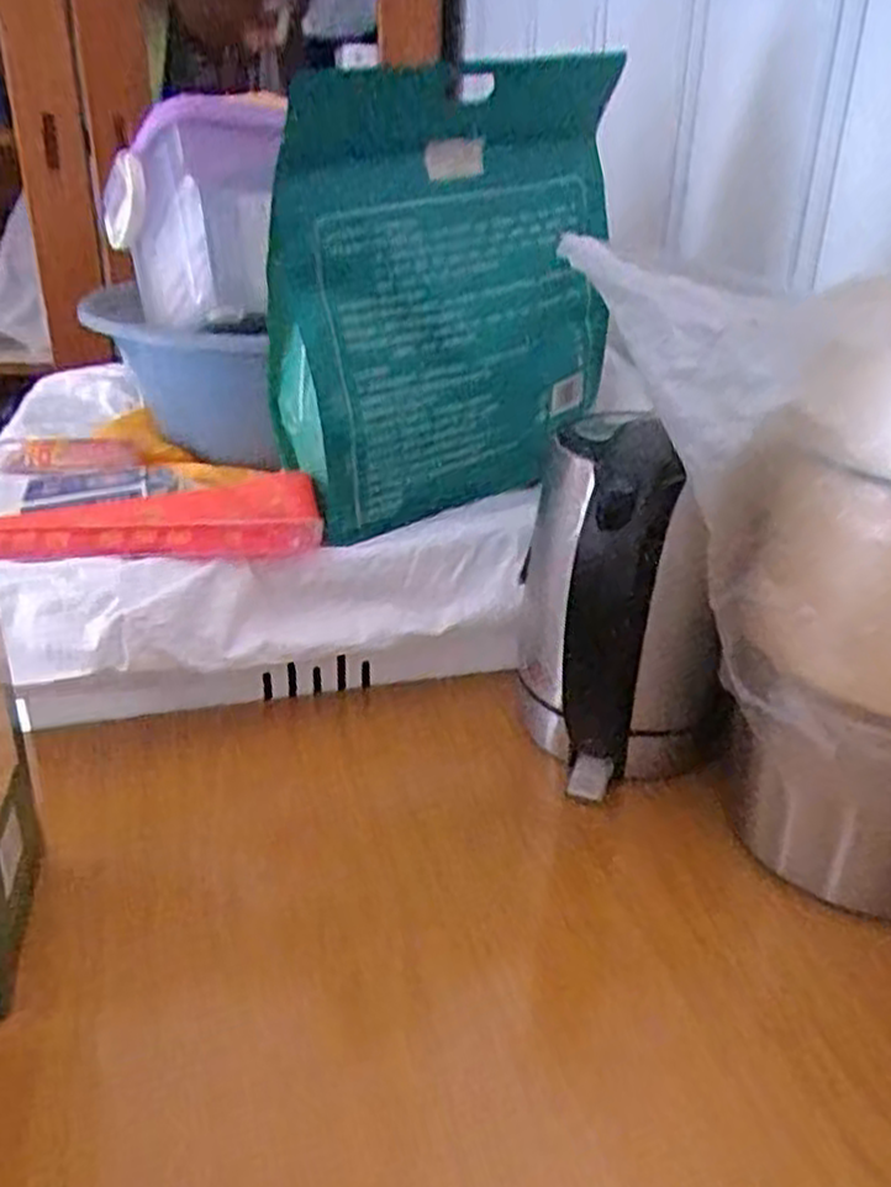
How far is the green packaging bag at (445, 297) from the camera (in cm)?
65.1
